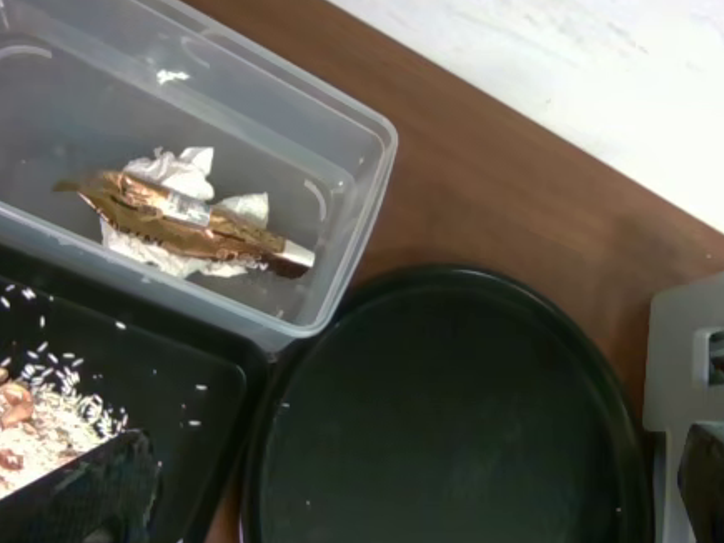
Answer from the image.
From where the picture was taken, the spot at (55, 265) is about 384 mm away.
The spot at (366, 202) is at a depth of 382 mm.
The camera is separated from the spot at (282, 247) by 407 mm.
The spot at (673, 487) sits 467 mm from the camera.
